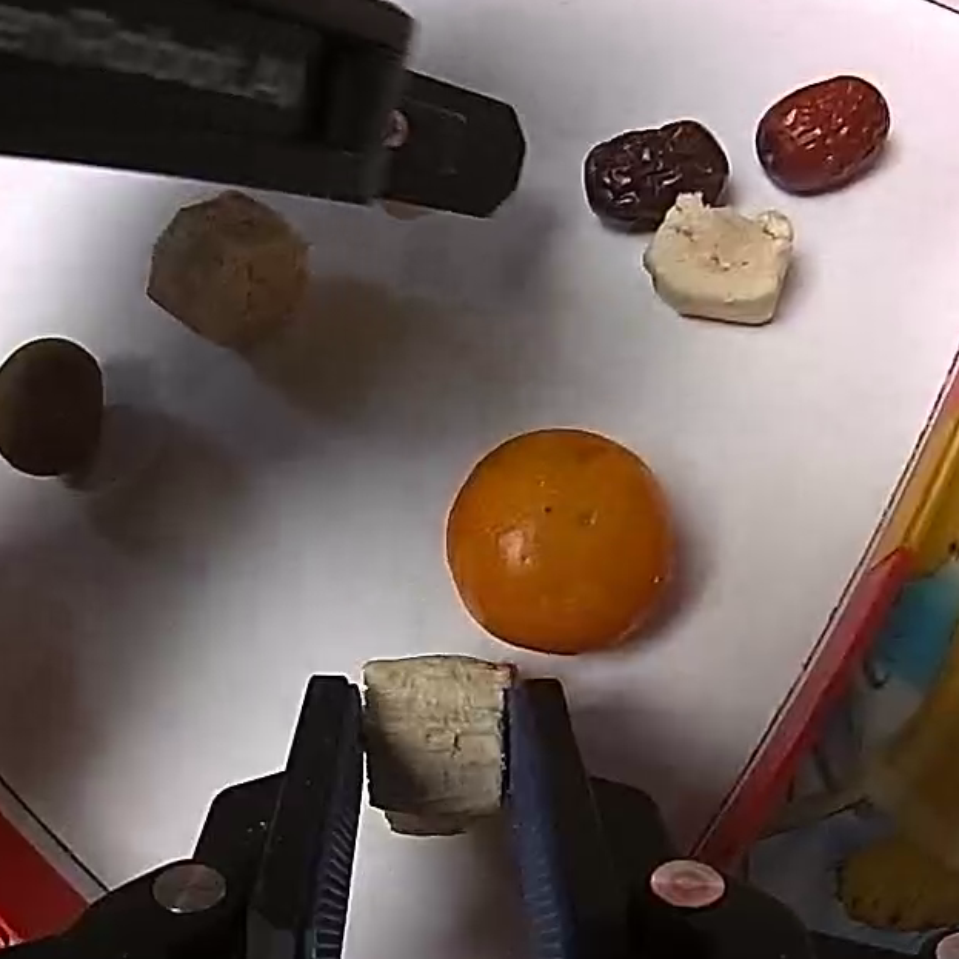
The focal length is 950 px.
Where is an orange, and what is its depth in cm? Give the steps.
Position in the image: (558, 541)
Edge pixels: (445, 542), (678, 542)
Size in the image = 678 - 445 = 233 px
Real size ≈ 3.3 cm
Depth = focal length × real size / size in the image = 950 × 3.3 / 233 = 13.5 cm
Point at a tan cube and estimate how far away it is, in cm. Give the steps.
Position in the image: (230, 267)
Edge pixels: (168, 222), (292, 313)
Size in the image = √((292 - 168)² + (313 - 222)²) = 154 px
Real size ≈ 2.8 cm
Depth = focal length × real size / size in the image = 950 × 2.8 / 154 = 17.3 cm
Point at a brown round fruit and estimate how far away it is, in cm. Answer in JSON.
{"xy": [45, 405], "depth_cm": 16.5}
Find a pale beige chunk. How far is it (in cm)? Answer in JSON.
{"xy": [434, 744], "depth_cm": 11.7}
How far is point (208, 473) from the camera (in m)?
0.172
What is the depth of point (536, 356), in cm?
16.5
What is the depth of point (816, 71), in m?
0.178
